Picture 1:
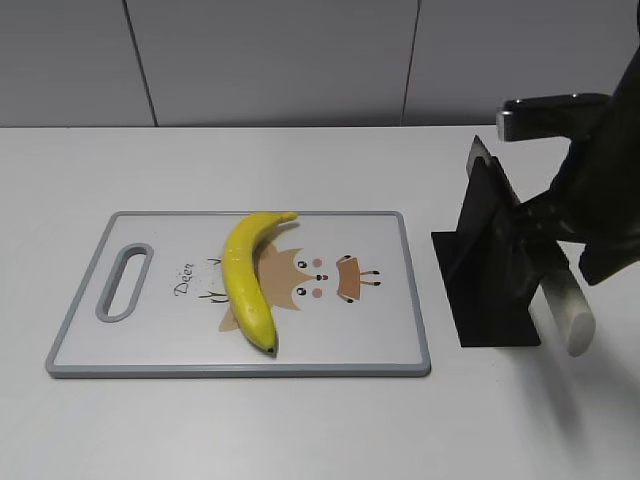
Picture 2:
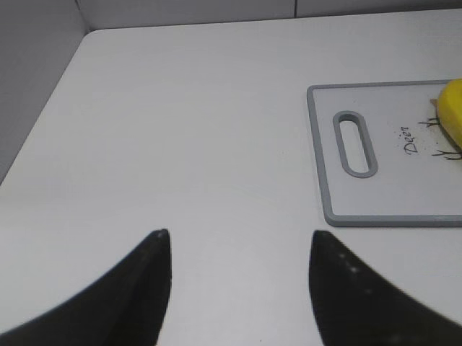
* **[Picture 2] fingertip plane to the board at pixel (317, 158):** 30 centimetres
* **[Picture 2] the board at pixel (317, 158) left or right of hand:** Right
